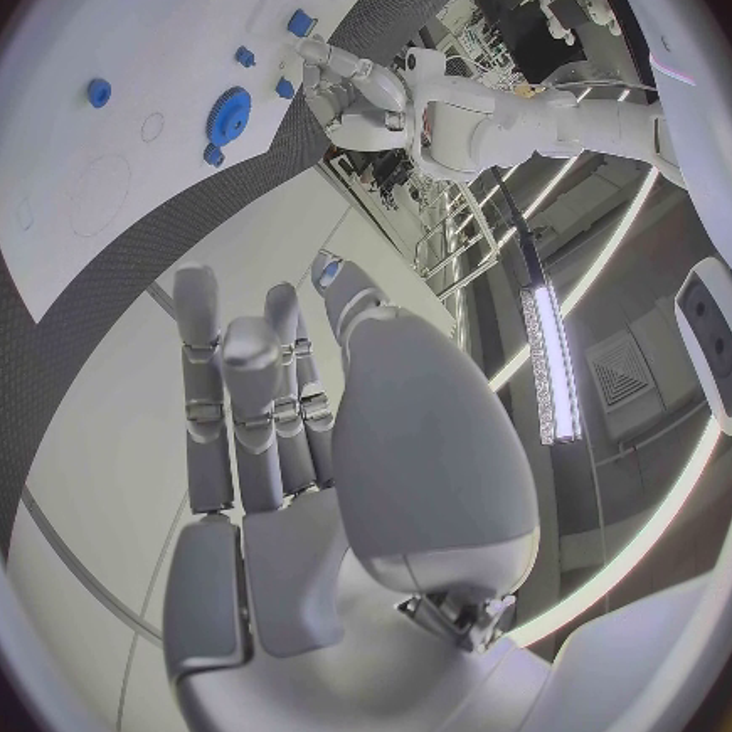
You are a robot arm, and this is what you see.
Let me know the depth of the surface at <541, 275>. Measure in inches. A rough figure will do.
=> 22 inches.
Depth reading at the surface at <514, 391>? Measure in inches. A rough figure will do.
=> 100 inches.
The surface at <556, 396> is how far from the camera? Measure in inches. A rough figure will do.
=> 20 inches.
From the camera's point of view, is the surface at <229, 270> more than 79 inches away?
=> No.
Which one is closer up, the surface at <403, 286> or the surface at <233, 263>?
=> The surface at <233, 263>.
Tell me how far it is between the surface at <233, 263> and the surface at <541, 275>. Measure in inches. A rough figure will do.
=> 53 inches.
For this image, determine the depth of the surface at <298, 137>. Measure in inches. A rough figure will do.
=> 16 inches.
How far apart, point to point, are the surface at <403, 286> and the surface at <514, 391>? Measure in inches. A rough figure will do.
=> 77 inches.
